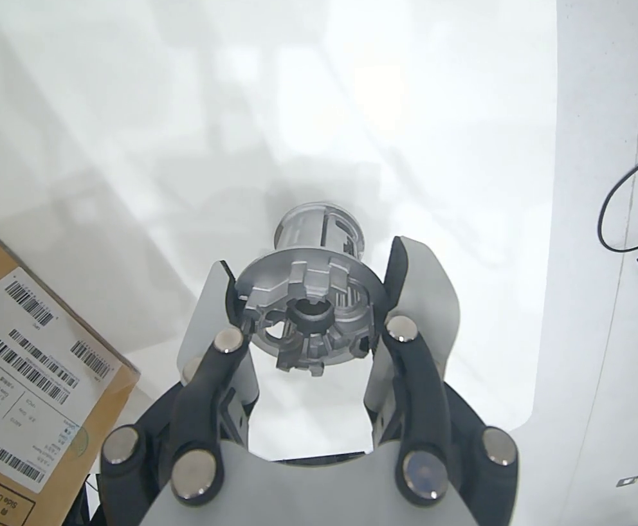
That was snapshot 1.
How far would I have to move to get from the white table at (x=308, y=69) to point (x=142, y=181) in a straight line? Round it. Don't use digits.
Ten centimetres
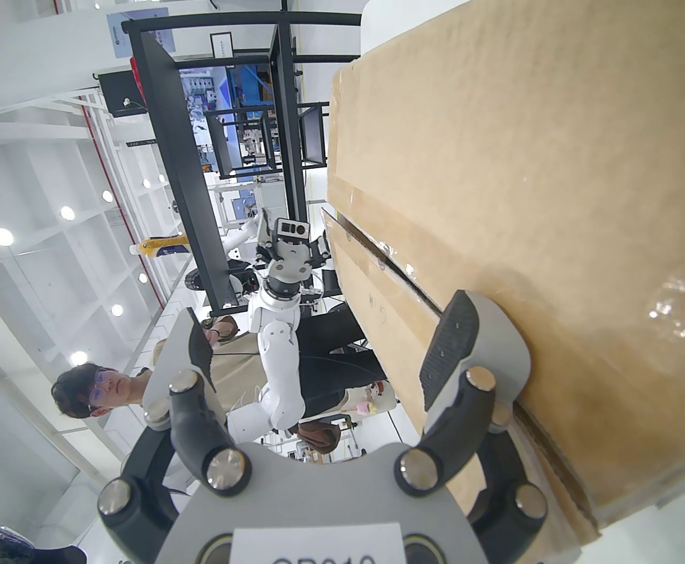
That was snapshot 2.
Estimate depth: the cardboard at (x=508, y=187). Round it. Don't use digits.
Eight centimetres
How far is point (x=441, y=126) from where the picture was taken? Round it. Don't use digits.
Ten centimetres
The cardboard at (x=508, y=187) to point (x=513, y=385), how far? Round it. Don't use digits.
Six centimetres
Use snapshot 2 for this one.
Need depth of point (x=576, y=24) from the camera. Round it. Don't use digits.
Five centimetres
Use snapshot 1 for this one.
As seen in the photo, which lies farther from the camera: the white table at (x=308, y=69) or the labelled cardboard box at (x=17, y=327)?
The labelled cardboard box
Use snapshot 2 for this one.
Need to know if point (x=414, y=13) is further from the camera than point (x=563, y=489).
Yes
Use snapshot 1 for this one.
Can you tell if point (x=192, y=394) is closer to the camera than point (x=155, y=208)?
Yes
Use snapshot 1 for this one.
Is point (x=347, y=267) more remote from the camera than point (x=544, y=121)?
No
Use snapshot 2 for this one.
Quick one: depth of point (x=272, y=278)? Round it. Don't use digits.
Forty-four centimetres
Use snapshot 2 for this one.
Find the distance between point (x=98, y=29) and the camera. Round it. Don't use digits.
Two hundred thirty centimetres
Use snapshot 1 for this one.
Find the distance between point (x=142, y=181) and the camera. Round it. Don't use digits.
Sixteen centimetres
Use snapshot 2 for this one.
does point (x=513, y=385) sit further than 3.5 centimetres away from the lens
Yes
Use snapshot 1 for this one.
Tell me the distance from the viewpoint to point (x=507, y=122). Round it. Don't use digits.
Thirteen centimetres
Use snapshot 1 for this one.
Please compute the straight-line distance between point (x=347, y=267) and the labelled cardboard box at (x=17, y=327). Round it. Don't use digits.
Twenty-two centimetres
